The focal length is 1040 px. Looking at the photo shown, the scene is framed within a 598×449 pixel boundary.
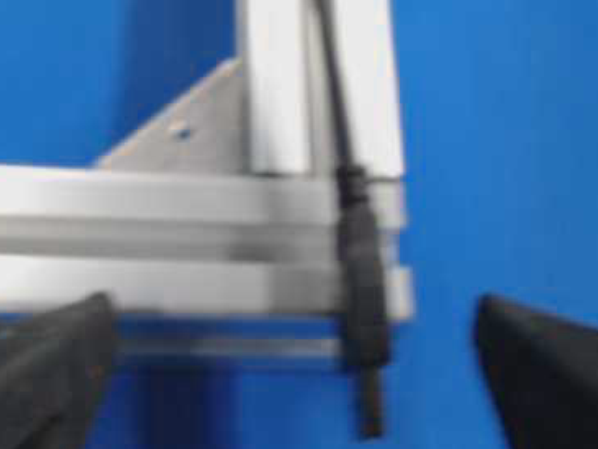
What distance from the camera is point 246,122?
0.686ft

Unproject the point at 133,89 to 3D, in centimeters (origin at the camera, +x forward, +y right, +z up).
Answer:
(23.9, -3.8, 3.1)

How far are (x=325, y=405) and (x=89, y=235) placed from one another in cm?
5.9

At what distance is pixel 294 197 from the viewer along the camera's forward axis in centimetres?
20.0

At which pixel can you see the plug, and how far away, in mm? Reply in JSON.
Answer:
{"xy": [364, 305], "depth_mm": 171}

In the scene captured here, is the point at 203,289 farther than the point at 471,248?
No

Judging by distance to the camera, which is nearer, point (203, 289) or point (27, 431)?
point (27, 431)

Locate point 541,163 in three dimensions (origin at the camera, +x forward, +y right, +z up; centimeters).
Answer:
(24.8, 5.7, 1.4)

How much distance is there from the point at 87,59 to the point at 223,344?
3.16 inches

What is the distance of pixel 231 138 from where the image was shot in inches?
8.25

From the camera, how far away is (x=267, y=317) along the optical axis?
0.619 ft

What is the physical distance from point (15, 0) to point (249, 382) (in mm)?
107

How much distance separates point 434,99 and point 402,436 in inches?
3.34

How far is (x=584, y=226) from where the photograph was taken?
0.241 m

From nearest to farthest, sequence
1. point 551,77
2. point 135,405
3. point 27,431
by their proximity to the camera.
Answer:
point 27,431 → point 135,405 → point 551,77

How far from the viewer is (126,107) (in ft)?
0.775

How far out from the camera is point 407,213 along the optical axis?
235 mm

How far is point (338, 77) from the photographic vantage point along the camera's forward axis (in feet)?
0.633
